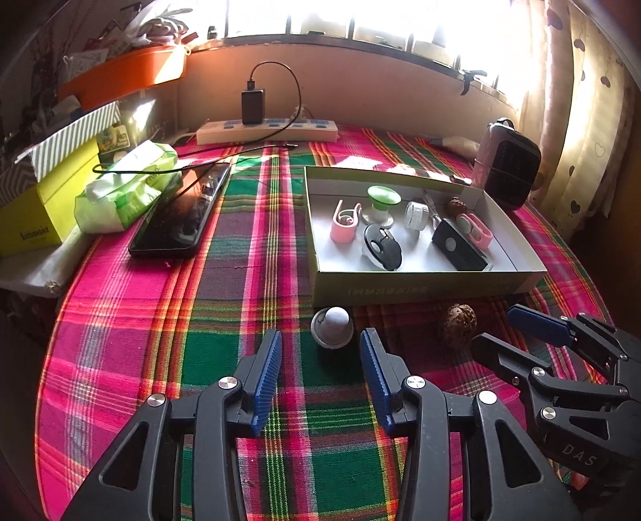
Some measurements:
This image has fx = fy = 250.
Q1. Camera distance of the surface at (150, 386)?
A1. 11.4cm

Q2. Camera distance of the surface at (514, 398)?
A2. 12.5cm

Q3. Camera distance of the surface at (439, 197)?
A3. 26.9cm

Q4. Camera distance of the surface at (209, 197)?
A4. 22.8cm

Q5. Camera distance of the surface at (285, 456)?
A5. 10.3cm

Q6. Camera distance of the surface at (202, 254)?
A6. 19.0cm

